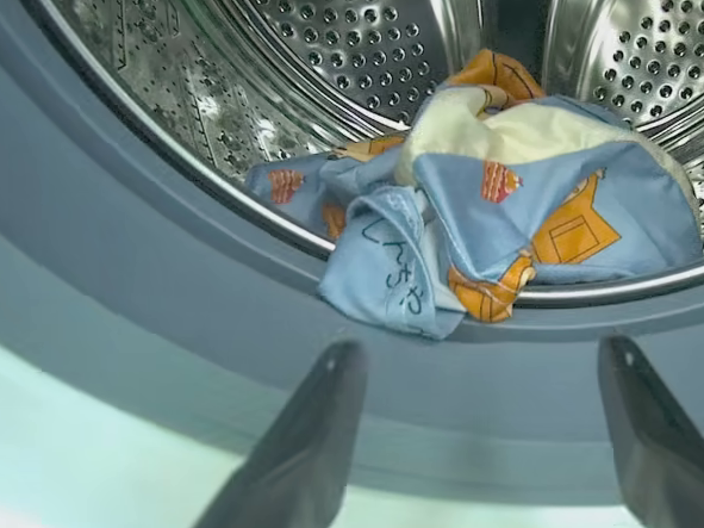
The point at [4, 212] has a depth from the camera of 14.5 cm.
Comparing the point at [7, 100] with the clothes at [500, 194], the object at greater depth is the clothes at [500, 194].
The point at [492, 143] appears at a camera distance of 24.2 cm.
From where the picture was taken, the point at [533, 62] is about 42.1 cm away.
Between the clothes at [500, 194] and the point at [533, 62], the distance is 23.6 cm.
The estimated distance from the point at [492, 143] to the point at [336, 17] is 27.8 cm.
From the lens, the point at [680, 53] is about 41.2 cm away.
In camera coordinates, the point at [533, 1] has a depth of 39.7 cm.
